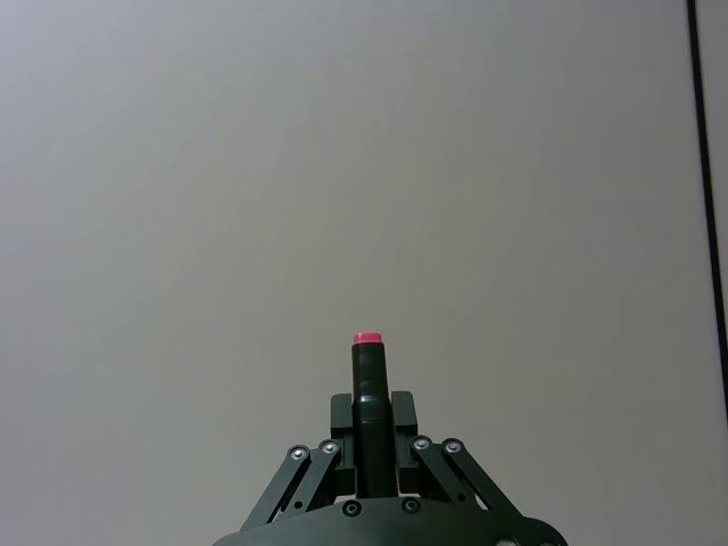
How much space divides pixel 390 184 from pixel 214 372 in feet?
0.617

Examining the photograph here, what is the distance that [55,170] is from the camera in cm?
34.6

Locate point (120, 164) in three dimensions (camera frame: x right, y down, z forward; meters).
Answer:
(-0.178, -0.080, 0.327)

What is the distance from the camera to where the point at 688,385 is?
23.9 centimetres

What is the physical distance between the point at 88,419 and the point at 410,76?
1.203 ft

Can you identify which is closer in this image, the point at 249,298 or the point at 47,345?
the point at 249,298

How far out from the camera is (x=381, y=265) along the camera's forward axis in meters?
0.279

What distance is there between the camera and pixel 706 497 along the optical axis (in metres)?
0.245

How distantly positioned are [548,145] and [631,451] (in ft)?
0.588

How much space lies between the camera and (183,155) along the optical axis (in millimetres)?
309

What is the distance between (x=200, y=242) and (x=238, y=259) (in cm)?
3.2

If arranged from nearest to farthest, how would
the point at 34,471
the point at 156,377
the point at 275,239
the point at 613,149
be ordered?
the point at 613,149 → the point at 275,239 → the point at 156,377 → the point at 34,471

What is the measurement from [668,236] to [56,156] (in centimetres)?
41.8

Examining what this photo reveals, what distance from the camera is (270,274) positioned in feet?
0.994

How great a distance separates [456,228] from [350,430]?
0.491ft

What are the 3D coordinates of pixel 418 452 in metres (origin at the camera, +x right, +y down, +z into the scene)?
(0.017, 0.056, 0.139)

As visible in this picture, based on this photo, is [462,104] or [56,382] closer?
[462,104]

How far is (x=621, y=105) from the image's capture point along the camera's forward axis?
0.749 feet

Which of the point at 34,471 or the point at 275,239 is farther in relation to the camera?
the point at 34,471

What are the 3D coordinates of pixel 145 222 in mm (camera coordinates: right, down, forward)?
(-160, -38, 328)

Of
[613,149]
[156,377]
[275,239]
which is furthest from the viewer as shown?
[156,377]

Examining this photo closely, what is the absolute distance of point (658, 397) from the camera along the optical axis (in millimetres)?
244

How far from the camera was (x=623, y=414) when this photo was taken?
251mm
